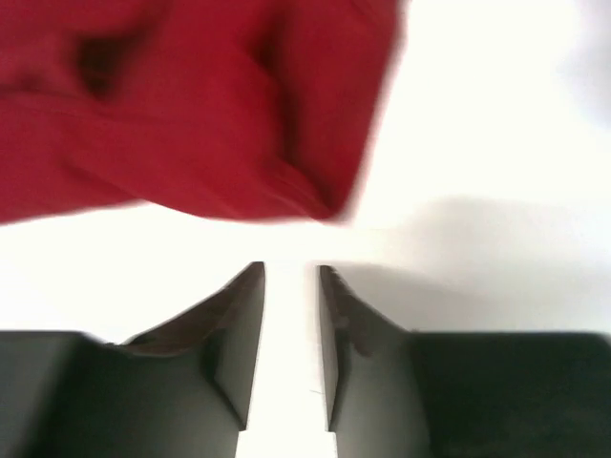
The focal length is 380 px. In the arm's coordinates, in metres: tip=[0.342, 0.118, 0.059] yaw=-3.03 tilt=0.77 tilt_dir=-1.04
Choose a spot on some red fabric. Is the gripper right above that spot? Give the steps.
Red fabric: pixel (217, 109)
Where the gripper would land: (327, 251)
Gap right in the image ≈ -0.039 m
Gap up in the image ≈ 0.067 m
Image right, in the arm's axes = (cos(yaw), sin(yaw)) = (cos(-3.03), sin(-3.03)) = (-0.994, -0.111)
Image up, in the arm's axes = (-sin(yaw), cos(yaw)) = (0.111, -0.994)
Move = gap right × image right + gap up × image up = -0.039 × (-0.994, -0.111) + 0.067 × (0.111, -0.994) = (0.046, -0.062) m
New position = tip + move = (0.342, 0.118) + (0.046, -0.062) = (0.388, 0.056) m
Length of the move = √(0.046² + (-0.062)²) = 0.077 m
Lined up (within 0.02 m)? 0.077 ≥ 0.02, so no
